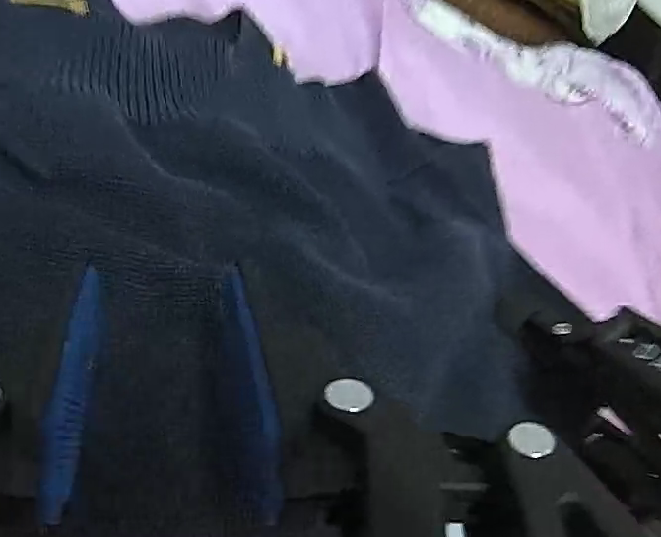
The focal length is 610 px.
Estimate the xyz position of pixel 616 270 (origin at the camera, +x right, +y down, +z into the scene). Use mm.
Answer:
(198, 11, 386)

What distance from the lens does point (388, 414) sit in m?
0.085

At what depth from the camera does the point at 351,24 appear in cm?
32.1

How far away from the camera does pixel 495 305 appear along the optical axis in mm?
240

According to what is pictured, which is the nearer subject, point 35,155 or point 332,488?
point 332,488

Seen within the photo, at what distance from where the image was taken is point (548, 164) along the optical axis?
39.2 cm

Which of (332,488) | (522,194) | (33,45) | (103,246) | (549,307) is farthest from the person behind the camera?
(522,194)

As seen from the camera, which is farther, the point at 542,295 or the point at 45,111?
the point at 542,295

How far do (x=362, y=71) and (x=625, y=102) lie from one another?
0.451m

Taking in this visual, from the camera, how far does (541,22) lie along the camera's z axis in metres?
0.696

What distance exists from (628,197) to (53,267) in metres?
0.447

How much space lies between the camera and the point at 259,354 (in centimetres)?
9.9

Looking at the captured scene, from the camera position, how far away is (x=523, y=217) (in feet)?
1.118

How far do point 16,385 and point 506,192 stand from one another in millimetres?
307

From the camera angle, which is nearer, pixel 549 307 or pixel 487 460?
pixel 487 460

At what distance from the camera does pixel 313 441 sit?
81 mm

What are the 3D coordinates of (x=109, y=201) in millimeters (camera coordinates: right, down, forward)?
(-58, -17, 152)

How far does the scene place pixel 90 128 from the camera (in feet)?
0.524

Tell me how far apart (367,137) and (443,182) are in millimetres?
42

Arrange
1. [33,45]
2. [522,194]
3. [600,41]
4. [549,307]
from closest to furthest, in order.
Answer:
[33,45], [549,307], [522,194], [600,41]

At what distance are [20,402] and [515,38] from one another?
72.4 centimetres

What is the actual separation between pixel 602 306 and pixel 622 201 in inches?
4.87

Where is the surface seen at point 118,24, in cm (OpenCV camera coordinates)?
(-7.7, -9.0, 20.2)
